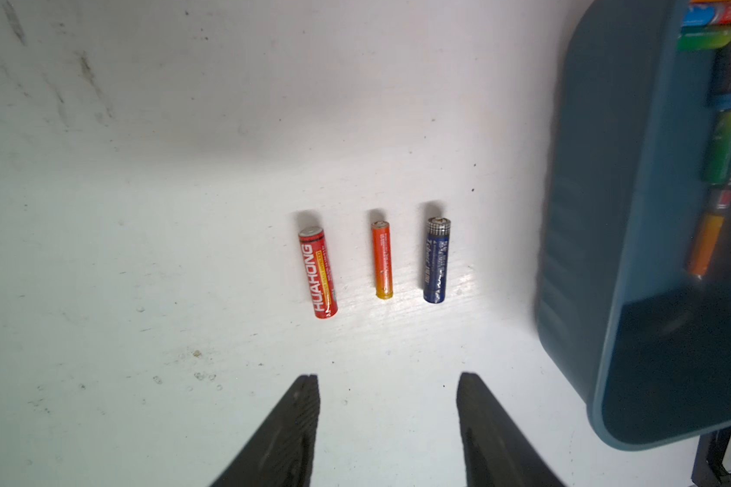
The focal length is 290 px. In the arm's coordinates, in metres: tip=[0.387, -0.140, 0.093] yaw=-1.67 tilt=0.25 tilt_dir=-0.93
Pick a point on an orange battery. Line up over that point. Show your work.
Orange battery: pixel (379, 227)
Going straight down, the gripper lands at: (366, 271)
Offset right in the picture ≈ 0.007 m
Offset up in the picture ≈ 0.028 m
Picture right, in the arm's axes = (cos(yaw), sin(yaw)) = (cos(-1.67), sin(-1.67)) = (-0.099, -0.995)
Picture up, in the arm's axes = (-sin(yaw), cos(yaw)) = (0.995, -0.099)
Move = offset right · picture right + offset up · picture up = 0.007 · (-0.099, -0.995) + 0.028 · (0.995, -0.099) = (0.027, -0.010) m
Target = tip + move = (0.387, -0.140) + (0.027, -0.010) = (0.414, -0.150) m
Length of the move = √(0.027² + (-0.010)²) = 0.029 m
Already lined up (within 0.02 m)? 0.029 ≥ 0.02, so no
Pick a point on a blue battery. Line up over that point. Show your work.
Blue battery: pixel (437, 241)
Going straight down, the gripper lands at: (366, 271)
Offset right in the picture ≈ 0.039 m
Offset up in the picture ≈ 0.019 m
Picture right, in the arm's axes = (cos(yaw), sin(yaw)) = (cos(-1.67), sin(-1.67)) = (-0.099, -0.995)
Picture up, in the arm's axes = (-sin(yaw), cos(yaw)) = (0.995, -0.099)
Move = offset right · picture right + offset up · picture up = 0.039 · (-0.099, -0.995) + 0.019 · (0.995, -0.099) = (0.015, -0.041) m
Target = tip + move = (0.387, -0.140) + (0.015, -0.041) = (0.402, -0.181) m
Length of the move = √(0.015² + (-0.041)²) = 0.044 m
Already lined up (within 0.02 m)? 0.044 ≥ 0.02, so no
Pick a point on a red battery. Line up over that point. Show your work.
Red battery: pixel (313, 240)
Going straight down, the gripper lands at: (366, 271)
Offset right in the picture ≈ -0.028 m
Offset up in the picture ≈ 0.025 m
Picture right, in the arm's axes = (cos(yaw), sin(yaw)) = (cos(-1.67), sin(-1.67)) = (-0.099, -0.995)
Picture up, in the arm's axes = (-sin(yaw), cos(yaw)) = (0.995, -0.099)
Move = offset right · picture right + offset up · picture up = -0.028 · (-0.099, -0.995) + 0.025 · (0.995, -0.099) = (0.028, 0.025) m
Target = tip + move = (0.387, -0.140) + (0.028, 0.025) = (0.415, -0.115) m
Length of the move = √(0.028² + 0.025²) = 0.038 m
Already lined up (within 0.02 m)? 0.038 ≥ 0.02, so no
